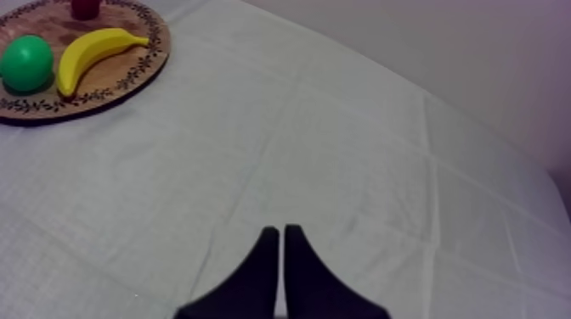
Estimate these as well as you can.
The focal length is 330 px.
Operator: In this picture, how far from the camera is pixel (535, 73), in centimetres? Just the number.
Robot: 50.6
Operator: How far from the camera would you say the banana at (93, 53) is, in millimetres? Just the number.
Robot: 372
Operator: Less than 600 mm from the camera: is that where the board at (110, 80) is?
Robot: yes
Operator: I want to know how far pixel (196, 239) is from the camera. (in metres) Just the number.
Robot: 0.271
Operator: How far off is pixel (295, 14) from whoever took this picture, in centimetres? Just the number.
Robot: 60.1
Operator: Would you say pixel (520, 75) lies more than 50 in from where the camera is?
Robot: no
